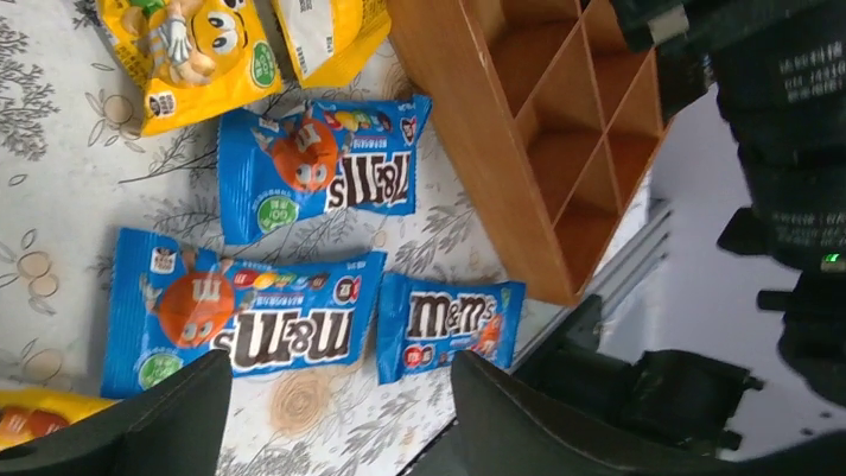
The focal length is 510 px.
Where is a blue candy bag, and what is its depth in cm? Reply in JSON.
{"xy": [320, 160], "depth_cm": 19.9}
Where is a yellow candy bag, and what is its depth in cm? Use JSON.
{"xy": [335, 30], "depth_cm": 21.4}
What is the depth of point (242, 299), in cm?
21.5
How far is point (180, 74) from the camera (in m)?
0.173
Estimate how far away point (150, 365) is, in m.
0.193
